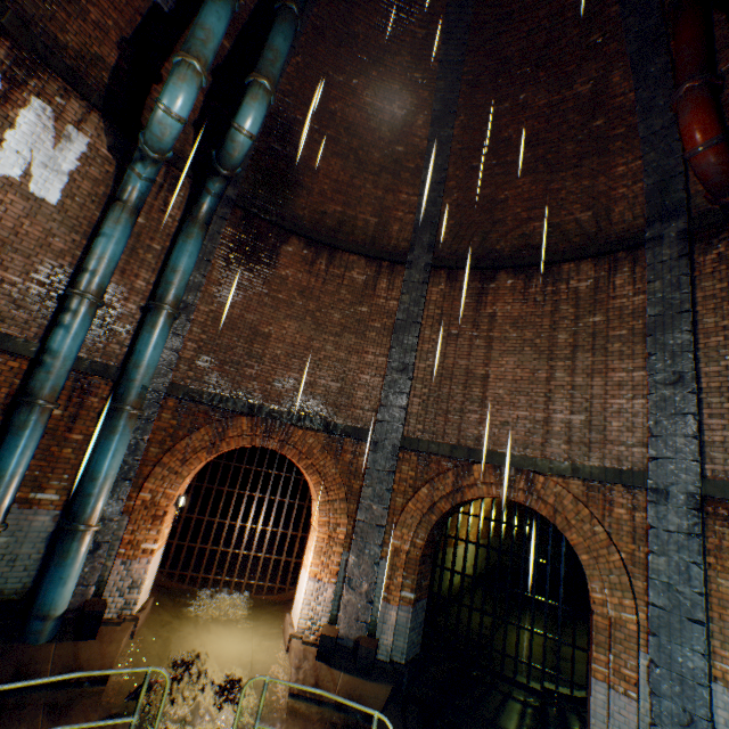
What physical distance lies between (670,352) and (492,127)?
7467 mm

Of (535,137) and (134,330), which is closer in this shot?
(134,330)

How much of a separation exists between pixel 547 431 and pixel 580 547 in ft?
7.28

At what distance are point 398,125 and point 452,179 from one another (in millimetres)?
2217

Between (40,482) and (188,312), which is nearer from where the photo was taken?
(40,482)

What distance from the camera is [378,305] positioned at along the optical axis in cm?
996

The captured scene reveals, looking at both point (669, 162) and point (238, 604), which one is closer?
point (669, 162)

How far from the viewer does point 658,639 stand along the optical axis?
555 cm

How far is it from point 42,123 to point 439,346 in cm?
908

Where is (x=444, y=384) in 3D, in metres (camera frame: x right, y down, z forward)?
(2.00, 0.50, 9.07)

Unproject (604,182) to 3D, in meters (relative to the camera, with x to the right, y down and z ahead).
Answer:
(5.68, -4.31, 8.64)

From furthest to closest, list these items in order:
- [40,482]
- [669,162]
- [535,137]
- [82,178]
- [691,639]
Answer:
[535,137], [669,162], [82,178], [40,482], [691,639]

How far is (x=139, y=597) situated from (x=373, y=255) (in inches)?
375

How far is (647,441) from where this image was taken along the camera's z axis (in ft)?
21.7

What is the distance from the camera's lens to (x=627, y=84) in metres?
8.31

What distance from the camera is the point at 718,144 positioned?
5.11 metres

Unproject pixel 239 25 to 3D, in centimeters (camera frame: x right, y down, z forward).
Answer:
(-301, -819, 880)

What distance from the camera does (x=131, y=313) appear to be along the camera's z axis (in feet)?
25.1

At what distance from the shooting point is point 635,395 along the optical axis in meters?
6.98

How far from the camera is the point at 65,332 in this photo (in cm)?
641

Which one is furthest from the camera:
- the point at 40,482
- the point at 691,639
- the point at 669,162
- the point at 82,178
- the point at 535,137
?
the point at 535,137

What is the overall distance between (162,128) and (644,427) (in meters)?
10.2

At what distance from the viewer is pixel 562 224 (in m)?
9.09
